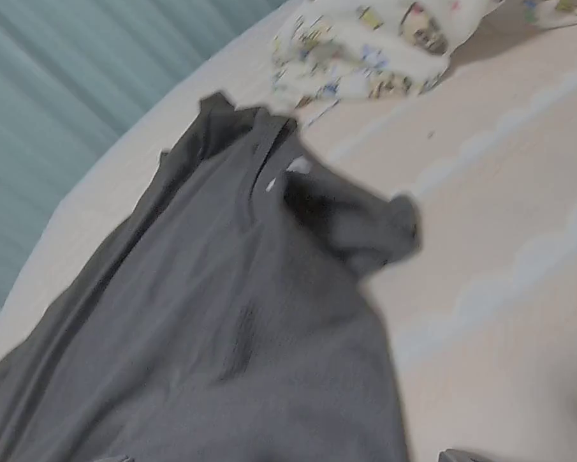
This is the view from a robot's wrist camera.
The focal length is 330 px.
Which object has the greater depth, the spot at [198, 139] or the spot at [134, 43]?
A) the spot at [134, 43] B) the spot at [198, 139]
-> A) the spot at [134, 43]
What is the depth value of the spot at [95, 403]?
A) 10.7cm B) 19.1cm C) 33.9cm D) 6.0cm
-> B) 19.1cm
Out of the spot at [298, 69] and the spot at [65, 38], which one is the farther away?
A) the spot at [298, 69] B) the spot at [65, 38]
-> B) the spot at [65, 38]
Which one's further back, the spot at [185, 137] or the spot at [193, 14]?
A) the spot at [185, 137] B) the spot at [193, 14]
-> B) the spot at [193, 14]
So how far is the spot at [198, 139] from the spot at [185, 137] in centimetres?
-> 1.8cm.
